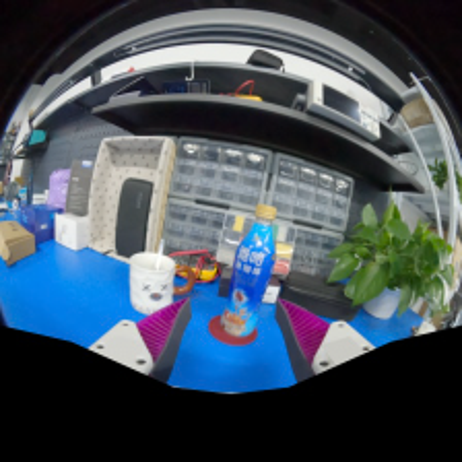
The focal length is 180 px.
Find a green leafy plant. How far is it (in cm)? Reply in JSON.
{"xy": [366, 252], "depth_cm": 37.2}
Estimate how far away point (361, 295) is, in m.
0.271
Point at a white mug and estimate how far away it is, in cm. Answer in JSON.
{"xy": [153, 289], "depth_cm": 25.4}
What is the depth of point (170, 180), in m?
0.485
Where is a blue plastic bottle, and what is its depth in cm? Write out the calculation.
Location: (254, 260)
Endpoints: (235, 266), (271, 275)
Size in the image = √((271 - 235)² + (275 - 266)²) = 37 px
Actual size ≈ 5.3 cm
Distance from the camera = focal length · actual size / size in the image = 180 · 5.3 / 37 = 25.8 cm
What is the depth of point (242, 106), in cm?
33.5
